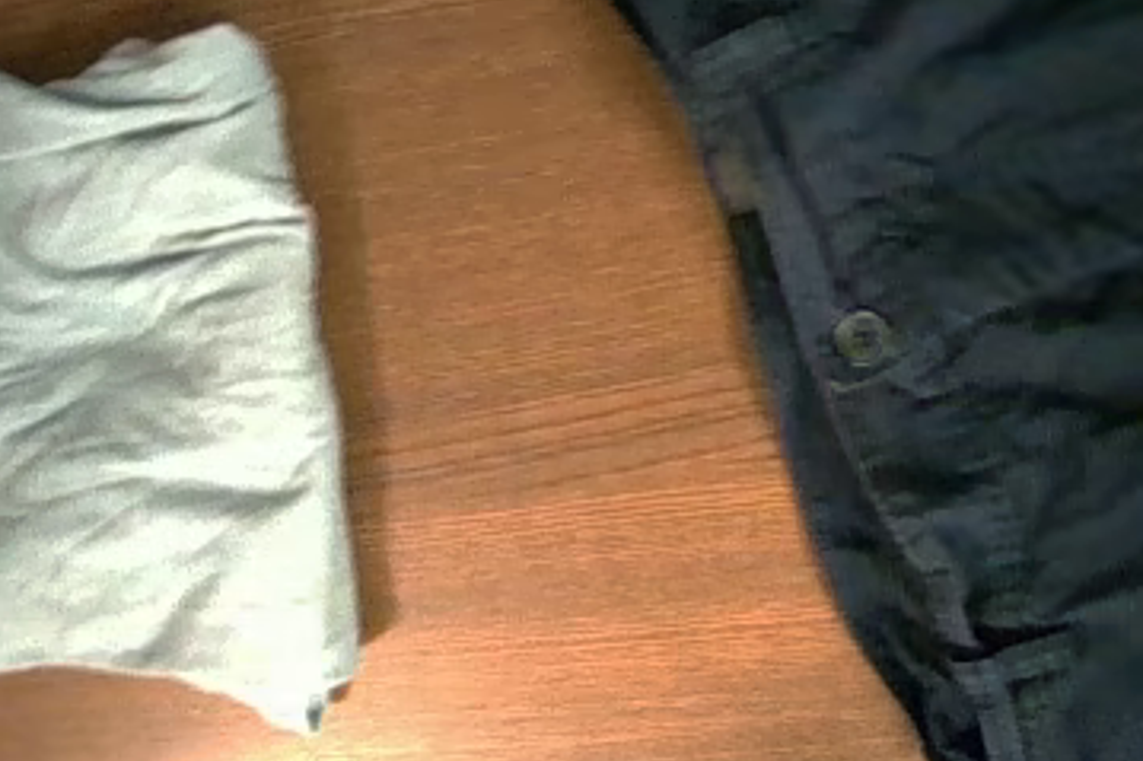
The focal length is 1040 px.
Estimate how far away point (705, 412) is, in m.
0.366
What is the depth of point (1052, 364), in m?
0.337
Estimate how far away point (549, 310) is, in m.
0.368
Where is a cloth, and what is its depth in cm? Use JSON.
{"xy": [62, 402], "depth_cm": 37.8}
